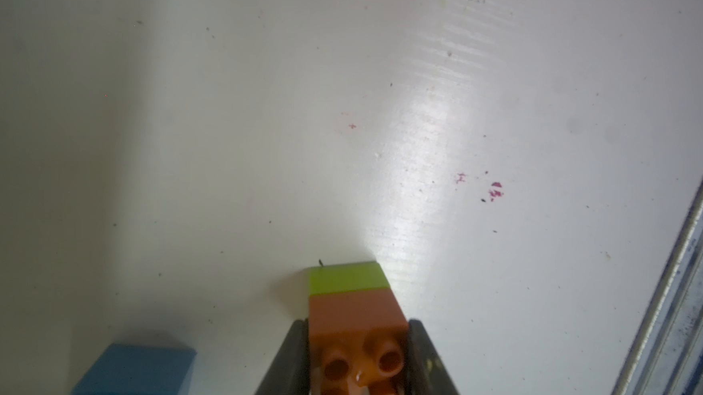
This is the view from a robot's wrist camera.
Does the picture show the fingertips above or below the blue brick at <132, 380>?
The fingertips appear above the blue brick at <132, 380> in the picture.
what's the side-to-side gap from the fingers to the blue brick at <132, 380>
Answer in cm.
Close to 7.7 cm left.
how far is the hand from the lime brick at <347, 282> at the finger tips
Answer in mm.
Close to 17 mm.
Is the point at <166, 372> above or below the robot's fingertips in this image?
The point at <166, 372> appears below the robot's fingertips in the image.
